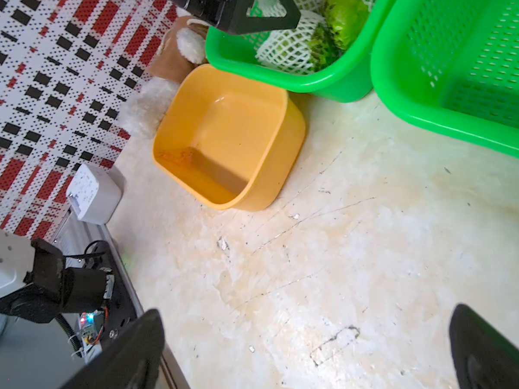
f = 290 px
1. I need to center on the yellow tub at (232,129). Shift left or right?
Compared with the jaws, the yellow tub at (232,129) is off to the left.
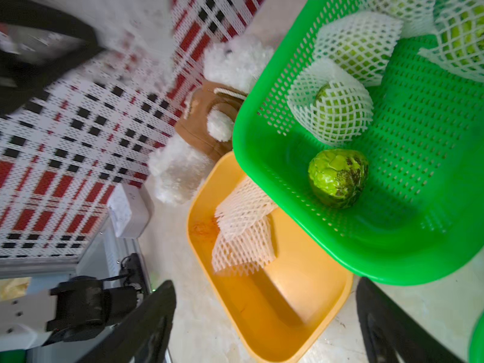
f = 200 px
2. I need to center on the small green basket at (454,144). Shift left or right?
Compared with the jaws, the small green basket at (454,144) is off to the right.
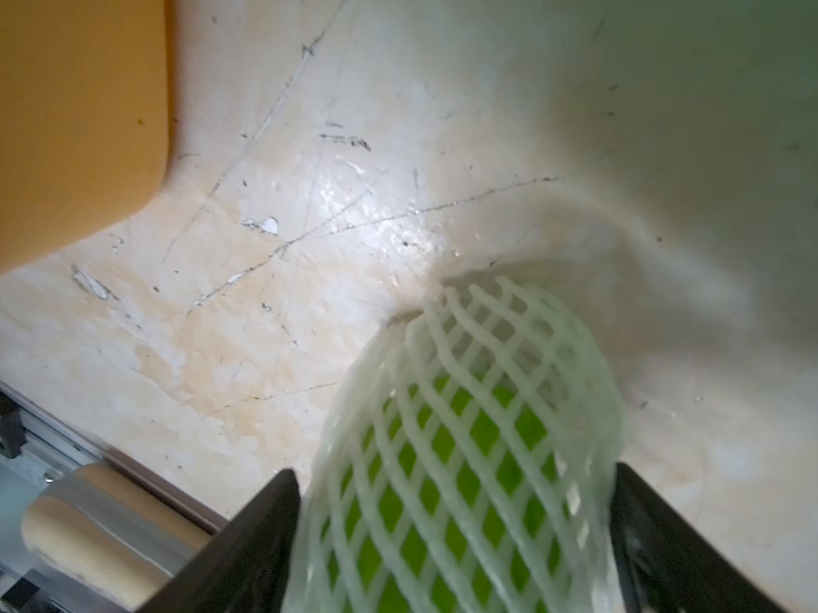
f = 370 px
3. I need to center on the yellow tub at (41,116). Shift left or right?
Compared with the jaws, the yellow tub at (41,116) is off to the left.
